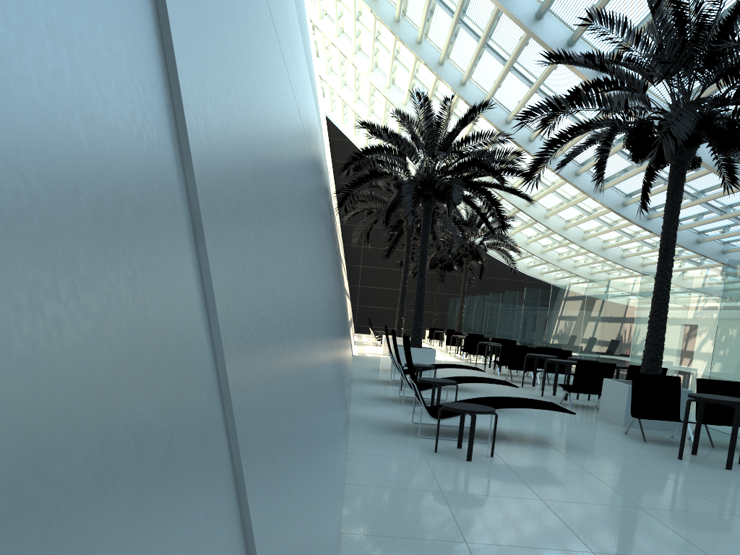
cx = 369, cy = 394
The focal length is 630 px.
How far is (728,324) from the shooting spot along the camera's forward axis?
9504 mm

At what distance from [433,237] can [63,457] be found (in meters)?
22.8

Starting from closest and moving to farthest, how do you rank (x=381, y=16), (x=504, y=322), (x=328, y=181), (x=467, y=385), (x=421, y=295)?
(x=467, y=385) → (x=421, y=295) → (x=328, y=181) → (x=381, y=16) → (x=504, y=322)

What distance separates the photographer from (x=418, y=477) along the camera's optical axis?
5538 mm

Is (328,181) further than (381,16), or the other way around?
(381,16)

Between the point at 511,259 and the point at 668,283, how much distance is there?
63.3 ft

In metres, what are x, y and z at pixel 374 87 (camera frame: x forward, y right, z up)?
(26.46, 0.20, 12.89)

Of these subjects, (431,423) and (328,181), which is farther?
(328,181)

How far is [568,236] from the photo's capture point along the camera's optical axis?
89.3ft

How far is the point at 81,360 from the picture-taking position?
691 millimetres

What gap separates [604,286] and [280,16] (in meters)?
11.9

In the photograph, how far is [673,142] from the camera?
8.07 m

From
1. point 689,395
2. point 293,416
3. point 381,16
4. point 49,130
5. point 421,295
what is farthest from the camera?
point 381,16

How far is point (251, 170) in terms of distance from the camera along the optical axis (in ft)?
6.91

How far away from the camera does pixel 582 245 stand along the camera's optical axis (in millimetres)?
27263

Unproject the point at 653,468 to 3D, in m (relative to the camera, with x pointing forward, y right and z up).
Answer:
(6.79, 3.05, -0.80)

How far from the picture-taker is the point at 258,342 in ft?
5.83

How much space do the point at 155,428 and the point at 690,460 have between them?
7.73 m

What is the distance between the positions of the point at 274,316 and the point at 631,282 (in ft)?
43.6

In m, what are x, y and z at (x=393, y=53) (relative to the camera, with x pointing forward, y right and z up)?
(22.69, 0.85, 12.30)

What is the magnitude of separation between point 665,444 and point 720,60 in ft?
17.0

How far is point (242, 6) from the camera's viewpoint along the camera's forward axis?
8.17ft

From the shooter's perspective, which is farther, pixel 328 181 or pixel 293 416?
pixel 328 181
